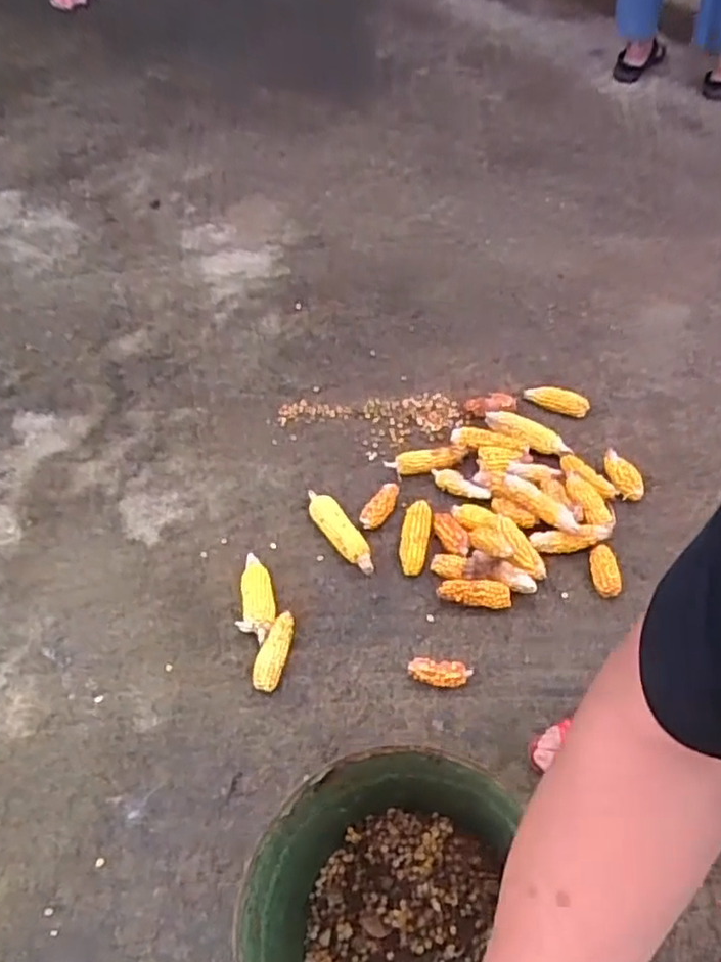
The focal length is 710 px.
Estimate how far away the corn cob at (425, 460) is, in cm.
131.5
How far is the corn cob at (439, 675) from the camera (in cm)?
107.5
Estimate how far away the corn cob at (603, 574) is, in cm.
118.7
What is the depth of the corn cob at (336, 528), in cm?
122.8
